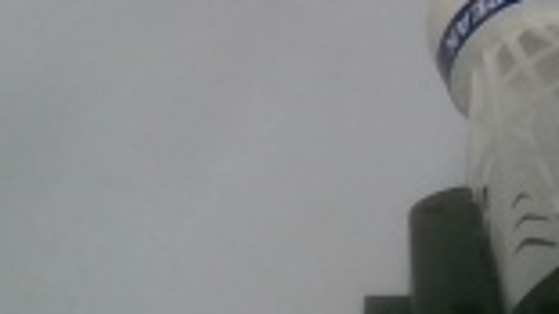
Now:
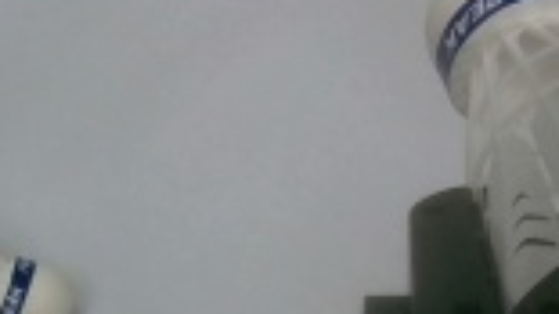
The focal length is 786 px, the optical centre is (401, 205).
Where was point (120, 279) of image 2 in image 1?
out of view
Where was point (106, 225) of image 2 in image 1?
out of view
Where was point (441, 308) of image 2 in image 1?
on the gripper
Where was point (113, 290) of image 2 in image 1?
out of view
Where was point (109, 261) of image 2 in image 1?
out of view
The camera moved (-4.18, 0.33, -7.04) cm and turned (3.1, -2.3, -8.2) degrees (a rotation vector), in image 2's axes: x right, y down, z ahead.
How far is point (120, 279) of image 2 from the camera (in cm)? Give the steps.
Match in image 1: out of view, so can't triangulate
Depth ≈ 29.4 cm
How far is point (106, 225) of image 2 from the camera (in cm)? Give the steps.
Match in image 1: out of view, so can't triangulate
Depth ≈ 29.9 cm
